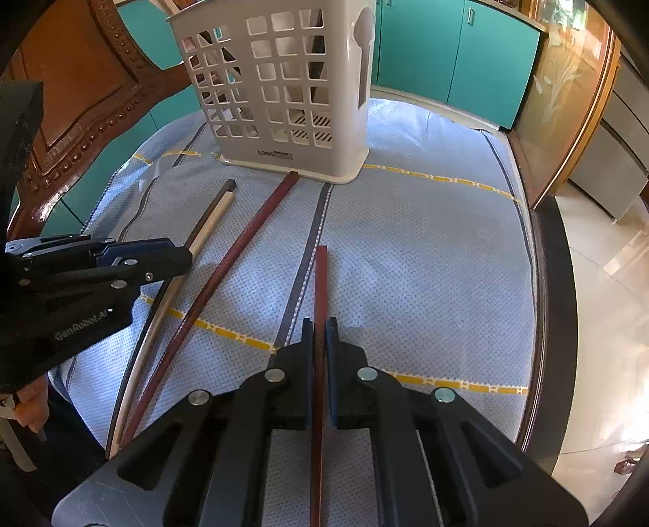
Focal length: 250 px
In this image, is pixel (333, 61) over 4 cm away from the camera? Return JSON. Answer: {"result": true}
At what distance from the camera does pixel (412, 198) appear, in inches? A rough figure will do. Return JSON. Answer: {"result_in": 7}
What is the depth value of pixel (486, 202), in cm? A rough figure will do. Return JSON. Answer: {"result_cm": 17}
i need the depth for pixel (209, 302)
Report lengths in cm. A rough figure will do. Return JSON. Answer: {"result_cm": 15}
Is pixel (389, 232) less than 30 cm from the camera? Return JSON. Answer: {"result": true}
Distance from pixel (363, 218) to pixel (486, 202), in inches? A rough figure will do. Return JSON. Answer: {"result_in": 4}
